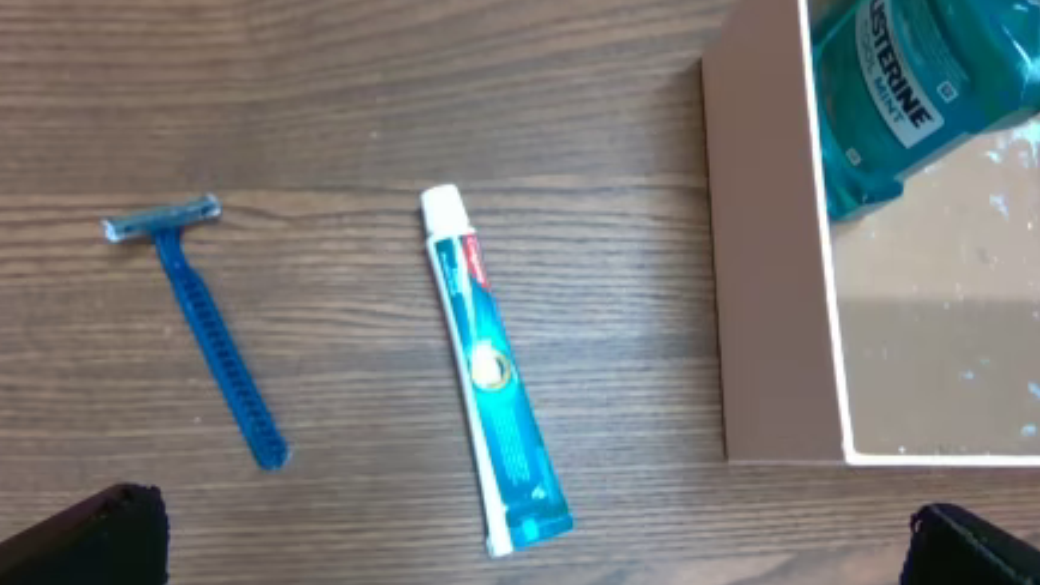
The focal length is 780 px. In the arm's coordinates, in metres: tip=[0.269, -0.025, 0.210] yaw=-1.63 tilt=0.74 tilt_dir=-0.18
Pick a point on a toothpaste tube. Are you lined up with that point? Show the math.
Toothpaste tube: at (521, 492)
Going straight down, the gripper lands at: (465, 492)
Error right in the picture ≈ 0.021 m
Error up in the picture ≈ 0.001 m
Picture right, in the arm's axes = (cos(yaw), sin(yaw)) = (cos(-1.63), sin(-1.63)) = (-0.059, -0.998)
Picture up, in the arm's axes = (-sin(yaw), cos(yaw)) = (0.998, -0.059)
Move = error right × picture right + error up × picture up = 0.021 × (-0.059, -0.998) + 0.001 × (0.998, -0.059) = (0.000, -0.021) m
Goal = tip + move = (0.269, -0.025) + (0.000, -0.021) = (0.269, -0.046) m
Distance to move = √(0.000² + (-0.021)²) = 0.021 m
Lined up (within 0.02 m)? 0.021 ≥ 0.02, so no
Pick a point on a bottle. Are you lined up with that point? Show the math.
Bottle: at (947, 58)
Going straight down, the gripper lands at: (465, 492)
Error right in the picture ≈ 0.142 m
Error up in the picture ≈ 0.134 m
Picture right, in the arm's axes = (cos(yaw), sin(yaw)) = (cos(-1.63), sin(-1.63)) = (-0.059, -0.998)
Picture up, in the arm's axes = (-sin(yaw), cos(yaw)) = (0.998, -0.059)
Move = error right × picture right + error up × picture up = 0.142 × (-0.059, -0.998) + 0.134 × (0.998, -0.059) = (0.125, -0.150) m
Goal = tip + move = (0.269, -0.025) + (0.125, -0.150) = (0.394, -0.175) m
Distance to move = √(0.125² + (-0.150)²) = 0.195 m
Lined up (within 0.02 m)? 0.195 ≥ 0.02, so no
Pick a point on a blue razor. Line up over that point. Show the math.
Blue razor: at (159, 221)
Going straight down, the gripper lands at: (465, 492)
Error right in the picture ≈ -0.124 m
Error up in the picture ≈ 0.101 m
Picture right, in the arm's axes = (cos(yaw), sin(yaw)) = (cos(-1.63), sin(-1.63)) = (-0.059, -0.998)
Picture up, in the arm's axes = (-sin(yaw), cos(yaw)) = (0.998, -0.059)
Move = error right × picture right + error up × picture up = -0.124 × (-0.059, -0.998) + 0.101 × (0.998, -0.059) = (0.108, 0.118) m
Goal = tip + move = (0.269, -0.025) + (0.108, 0.118) = (0.377, 0.093) m
Distance to move = √(0.108² + 0.118²) = 0.160 m
Already lined up (within 0.02 m)? 0.160 ≥ 0.02, so no
